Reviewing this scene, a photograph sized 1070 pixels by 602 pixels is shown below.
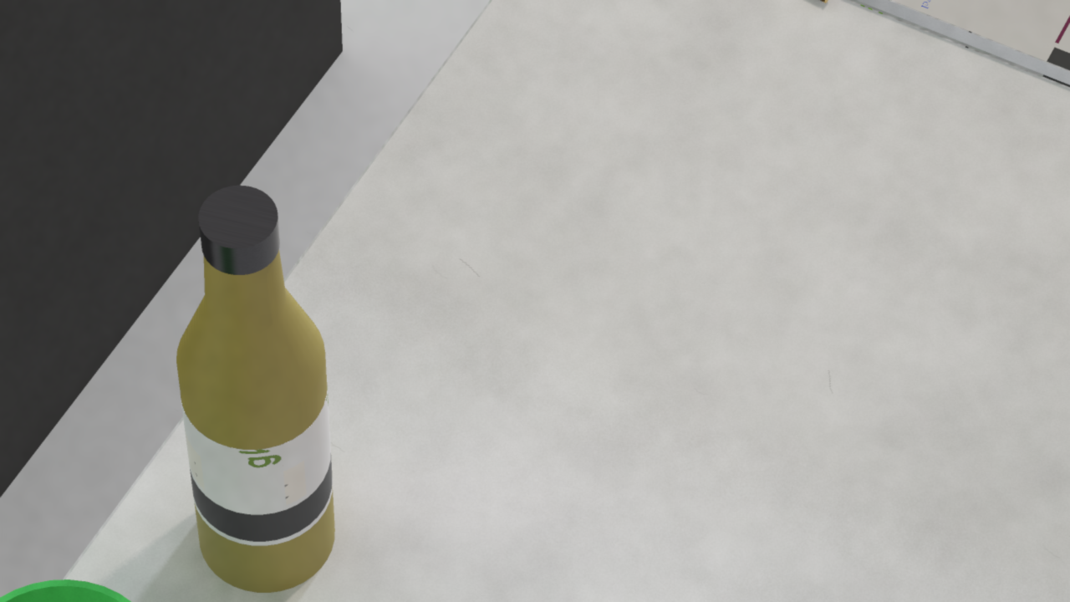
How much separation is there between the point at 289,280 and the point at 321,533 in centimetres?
15.8

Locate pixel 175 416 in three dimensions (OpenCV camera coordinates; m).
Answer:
(-0.260, 0.084, 2.125)

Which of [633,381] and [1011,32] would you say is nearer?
[633,381]

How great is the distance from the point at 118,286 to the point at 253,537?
899mm

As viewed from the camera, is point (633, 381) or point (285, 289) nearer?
point (285, 289)

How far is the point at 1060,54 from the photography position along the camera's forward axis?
1457 mm

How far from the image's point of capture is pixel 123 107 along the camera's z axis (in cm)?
199.8

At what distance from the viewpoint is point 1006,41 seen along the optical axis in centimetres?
146.1

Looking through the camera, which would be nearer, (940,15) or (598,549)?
(598,549)

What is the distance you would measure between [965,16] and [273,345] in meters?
0.48

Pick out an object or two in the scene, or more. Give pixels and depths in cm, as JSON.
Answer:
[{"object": "bottle", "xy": [255, 405], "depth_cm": 116.6}]

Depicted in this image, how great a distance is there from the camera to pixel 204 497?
4.058 feet

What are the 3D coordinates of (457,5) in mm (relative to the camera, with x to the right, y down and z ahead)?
(-62, -237, 2362)

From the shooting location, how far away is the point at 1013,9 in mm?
1474

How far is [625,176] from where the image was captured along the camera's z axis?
142.2 cm

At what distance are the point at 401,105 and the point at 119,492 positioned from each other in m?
0.41

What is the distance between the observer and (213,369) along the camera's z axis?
1160mm

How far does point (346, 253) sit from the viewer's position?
4.560ft
